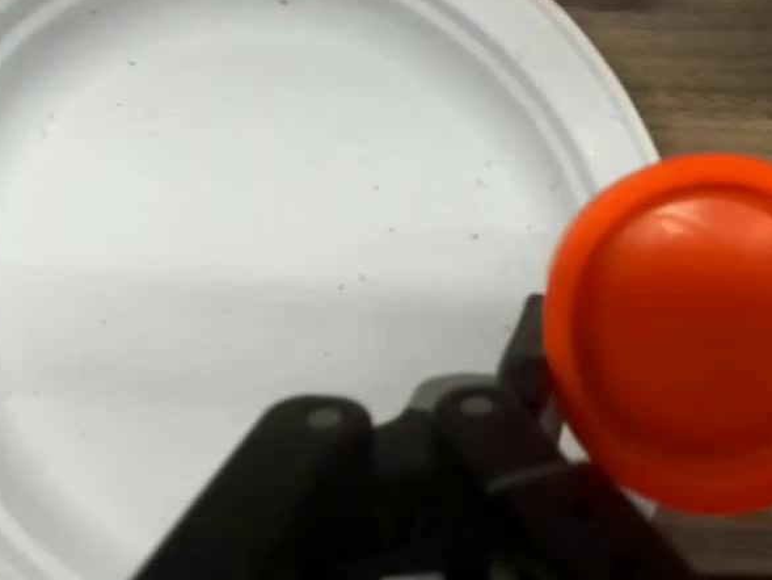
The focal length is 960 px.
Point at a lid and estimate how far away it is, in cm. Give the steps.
Location: (714, 332)
Edges: (716, 154), (716, 515)
Apparent size = 515 - 154 = 361 px
Real size ≈ 5.5 cm
Distance = focal length · real size / apparent size = 960 · 5.5 / 361 = 14.6 cm
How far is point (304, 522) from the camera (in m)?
0.100
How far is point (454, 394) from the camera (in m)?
0.126
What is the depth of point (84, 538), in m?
0.264
